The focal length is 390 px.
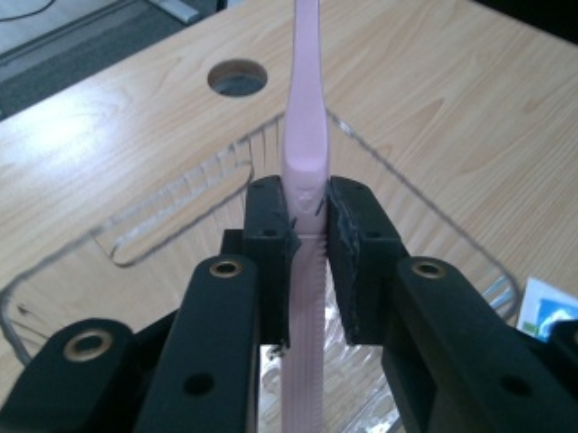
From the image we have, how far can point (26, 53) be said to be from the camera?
50.03 inches

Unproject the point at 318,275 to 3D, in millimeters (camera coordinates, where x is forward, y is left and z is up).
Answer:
(101, -8, -15)

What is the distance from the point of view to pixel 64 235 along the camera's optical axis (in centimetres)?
23.2

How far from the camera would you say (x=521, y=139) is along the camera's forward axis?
291mm

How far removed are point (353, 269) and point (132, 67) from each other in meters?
0.310

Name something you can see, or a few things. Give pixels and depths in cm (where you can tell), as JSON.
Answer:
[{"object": "toothbrush", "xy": [306, 143], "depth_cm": 9.4}, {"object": "clear bin", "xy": [401, 193]}]

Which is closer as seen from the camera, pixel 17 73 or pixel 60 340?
pixel 60 340

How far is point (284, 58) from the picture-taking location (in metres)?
0.334

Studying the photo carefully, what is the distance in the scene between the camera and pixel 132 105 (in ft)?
0.971

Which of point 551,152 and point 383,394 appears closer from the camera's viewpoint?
point 383,394

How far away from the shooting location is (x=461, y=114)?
0.303 meters

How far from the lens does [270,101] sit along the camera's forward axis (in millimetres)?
304

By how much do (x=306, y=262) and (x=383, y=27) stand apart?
0.334 m

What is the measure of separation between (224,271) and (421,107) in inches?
10.81

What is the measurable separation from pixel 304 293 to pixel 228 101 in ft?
0.767

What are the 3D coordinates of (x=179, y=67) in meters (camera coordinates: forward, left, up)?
(0.323, 0.091, 0.124)

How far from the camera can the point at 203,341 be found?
5.7 cm

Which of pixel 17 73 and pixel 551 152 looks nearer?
pixel 551 152
